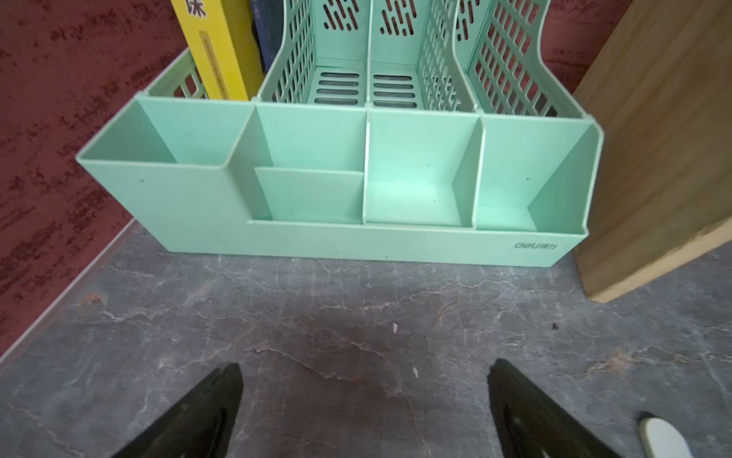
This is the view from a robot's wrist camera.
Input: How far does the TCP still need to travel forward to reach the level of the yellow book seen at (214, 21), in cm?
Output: 18.8cm.
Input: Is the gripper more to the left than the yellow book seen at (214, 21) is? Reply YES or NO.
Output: NO.
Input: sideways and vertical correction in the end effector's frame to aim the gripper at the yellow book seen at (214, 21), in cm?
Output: Left: 11.8cm, up: 13.2cm.
